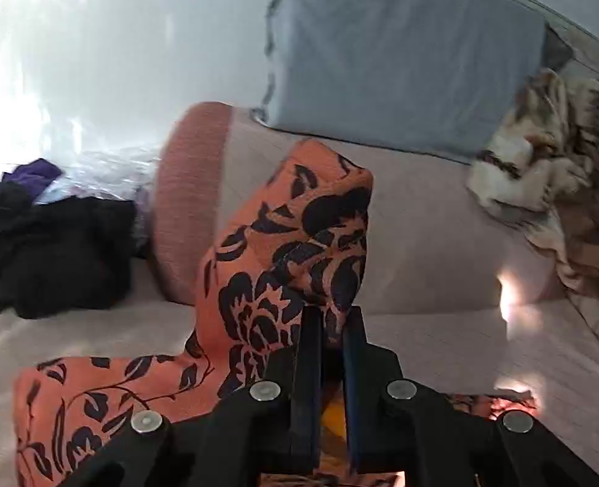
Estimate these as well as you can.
1. How far is the surface at [8, 238] to the surface at [13, 83] in millimetres? Return JSON.
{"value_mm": 469}
2. depth from camera for the surface at [424, 13]
In millimetres, please. Return JSON.
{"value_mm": 561}
3. What's the range from the camera to the surface at [593, 193] in millimetres? Return JSON.
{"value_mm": 592}
4. Estimate how far from the lens the surface at [8, 238] is. In millimetres, please. Return JSON.
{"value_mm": 414}
5. Compute the depth of the surface at [13, 83] in camera coordinates. In millimetres, please. Return JSON.
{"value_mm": 614}
6. Estimate how far the surface at [346, 94] lies from the surface at [424, 13] in the physical scene. In millimetres, please. Return JSON.
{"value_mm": 222}
7. What depth does the camera see the surface at [453, 378] at in millimetres? Return JSON.
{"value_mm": 472}
